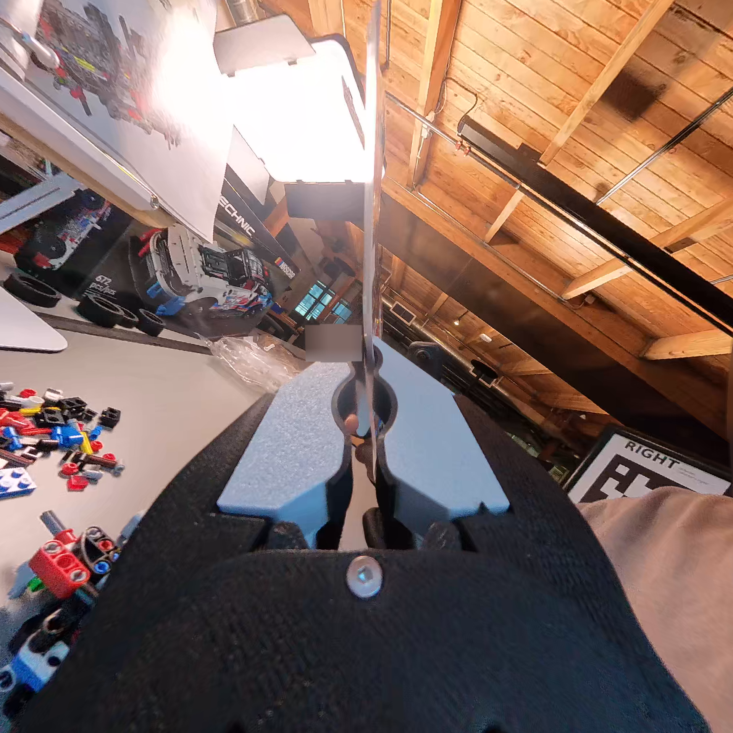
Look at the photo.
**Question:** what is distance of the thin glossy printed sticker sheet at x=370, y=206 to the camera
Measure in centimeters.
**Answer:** 10.8

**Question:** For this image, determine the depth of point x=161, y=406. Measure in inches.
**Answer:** 12.8

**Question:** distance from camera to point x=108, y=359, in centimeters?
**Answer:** 33.3

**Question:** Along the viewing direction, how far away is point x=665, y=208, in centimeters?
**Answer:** 251.9

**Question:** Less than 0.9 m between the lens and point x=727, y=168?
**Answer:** No.

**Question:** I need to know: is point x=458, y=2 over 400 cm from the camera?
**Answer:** No.

